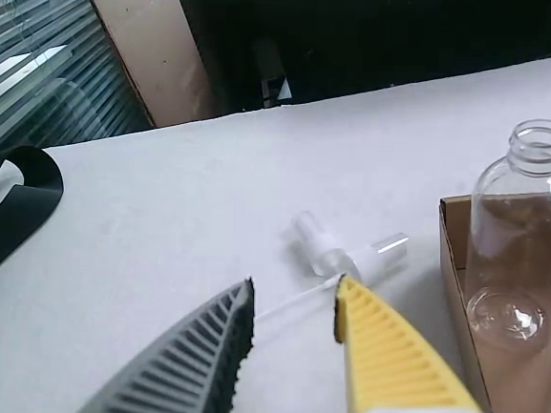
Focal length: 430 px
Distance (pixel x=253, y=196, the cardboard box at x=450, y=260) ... 18.7 centimetres
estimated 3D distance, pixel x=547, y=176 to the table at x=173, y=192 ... 31.4 centimetres
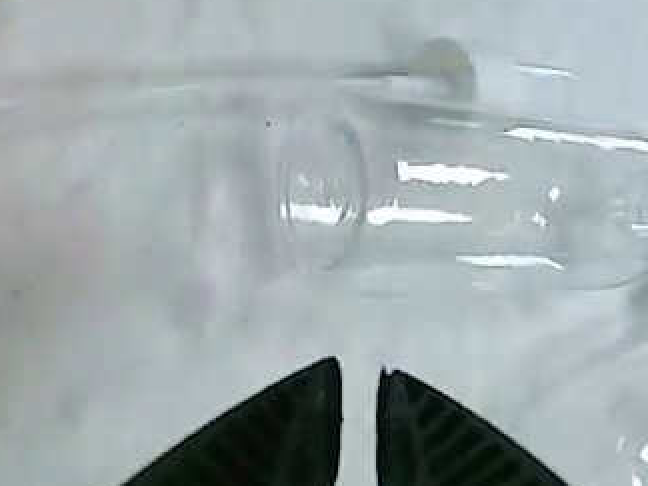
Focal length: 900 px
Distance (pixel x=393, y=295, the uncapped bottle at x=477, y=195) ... 3.9 centimetres
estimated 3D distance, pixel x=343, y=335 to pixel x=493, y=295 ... 4.6 centimetres
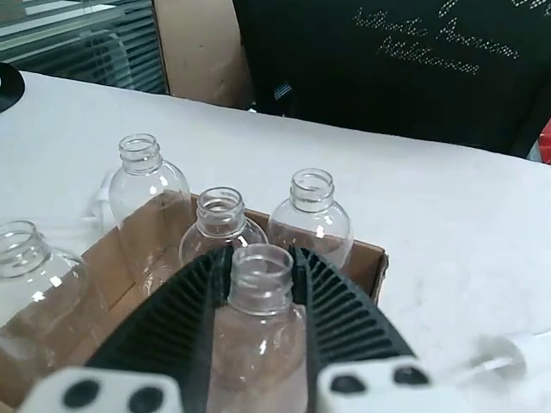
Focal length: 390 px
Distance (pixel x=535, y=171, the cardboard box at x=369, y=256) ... 26.2 centimetres
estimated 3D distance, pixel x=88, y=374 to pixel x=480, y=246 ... 29.5 centimetres
